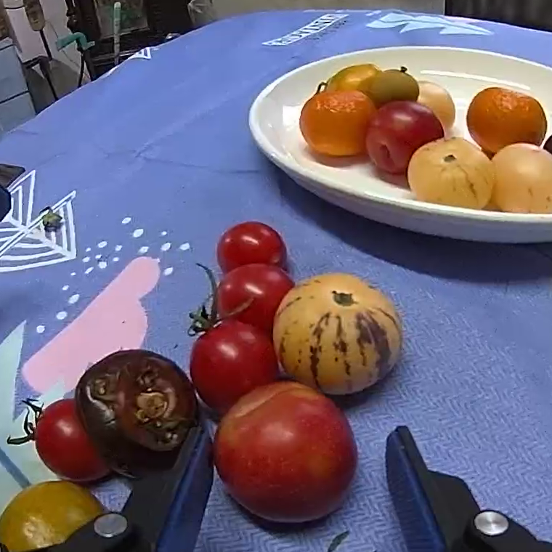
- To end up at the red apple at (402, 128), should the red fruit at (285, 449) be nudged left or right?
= right
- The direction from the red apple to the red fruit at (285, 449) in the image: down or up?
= down
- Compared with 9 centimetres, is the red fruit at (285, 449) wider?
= No.
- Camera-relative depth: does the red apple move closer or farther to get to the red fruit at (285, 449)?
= closer
